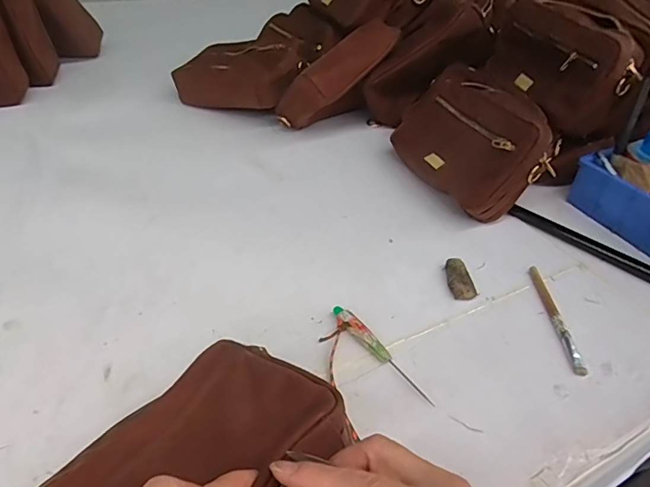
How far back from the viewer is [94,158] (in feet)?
2.017

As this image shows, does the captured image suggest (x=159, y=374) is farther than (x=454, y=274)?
No

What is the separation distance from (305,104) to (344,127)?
0.358 ft

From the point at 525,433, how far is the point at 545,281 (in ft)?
0.610

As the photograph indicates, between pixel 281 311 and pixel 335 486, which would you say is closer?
pixel 335 486

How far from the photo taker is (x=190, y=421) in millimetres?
288

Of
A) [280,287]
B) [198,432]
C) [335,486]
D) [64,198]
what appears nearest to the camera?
[335,486]

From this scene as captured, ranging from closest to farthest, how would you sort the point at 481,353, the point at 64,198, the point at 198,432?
the point at 198,432, the point at 481,353, the point at 64,198

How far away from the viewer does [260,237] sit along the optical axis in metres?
0.531

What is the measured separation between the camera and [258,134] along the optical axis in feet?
2.302

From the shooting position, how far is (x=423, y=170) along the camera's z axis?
614mm

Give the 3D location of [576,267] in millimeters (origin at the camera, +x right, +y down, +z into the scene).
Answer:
(272, 26, 512)

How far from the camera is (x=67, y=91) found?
0.766m

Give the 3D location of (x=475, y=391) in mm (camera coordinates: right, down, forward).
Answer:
(123, 122, 389)

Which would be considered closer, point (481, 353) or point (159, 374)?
point (159, 374)

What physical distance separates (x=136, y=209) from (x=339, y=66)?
0.318 metres

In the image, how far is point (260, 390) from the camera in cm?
30.1

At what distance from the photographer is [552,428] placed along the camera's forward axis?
14.24 inches

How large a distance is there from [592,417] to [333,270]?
259mm

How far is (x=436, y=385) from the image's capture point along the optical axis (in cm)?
38.7

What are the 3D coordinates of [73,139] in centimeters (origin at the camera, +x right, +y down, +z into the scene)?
(-34.5, -14.3, 65.1)

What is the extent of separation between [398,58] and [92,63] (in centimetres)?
55.5

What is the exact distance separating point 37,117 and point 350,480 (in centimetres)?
70.6
